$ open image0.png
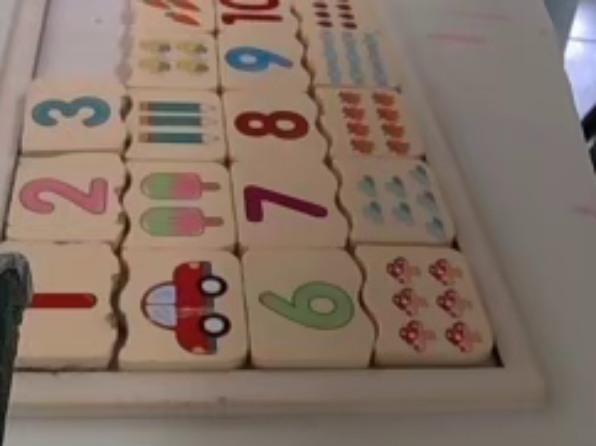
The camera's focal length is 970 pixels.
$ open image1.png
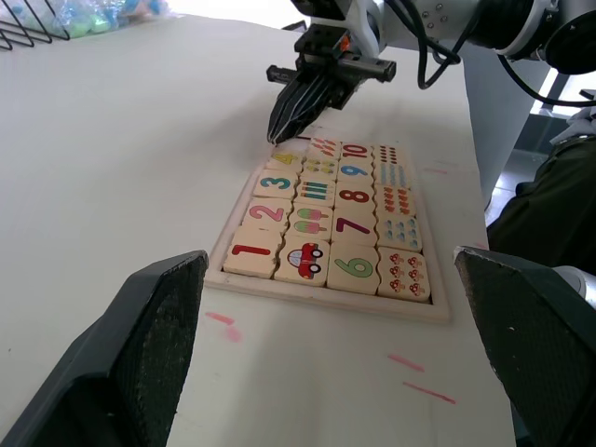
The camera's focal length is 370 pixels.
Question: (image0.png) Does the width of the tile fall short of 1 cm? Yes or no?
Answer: No.

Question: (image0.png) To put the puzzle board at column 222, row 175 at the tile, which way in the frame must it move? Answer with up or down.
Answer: Down.

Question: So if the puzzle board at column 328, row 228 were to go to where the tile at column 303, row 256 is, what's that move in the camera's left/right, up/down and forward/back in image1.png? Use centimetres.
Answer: 1.6 cm to the left, 1.5 cm down and 2.3 cm back.

